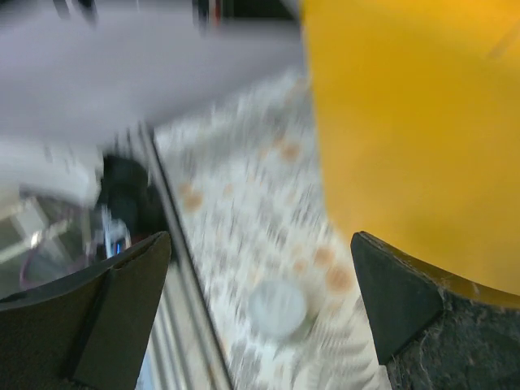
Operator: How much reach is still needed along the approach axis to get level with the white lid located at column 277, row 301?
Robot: approximately 6.2 centimeters
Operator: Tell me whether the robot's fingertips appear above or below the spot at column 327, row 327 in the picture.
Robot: above
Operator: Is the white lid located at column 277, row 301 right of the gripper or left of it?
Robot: right
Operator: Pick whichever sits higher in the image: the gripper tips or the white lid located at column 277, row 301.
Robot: the gripper tips
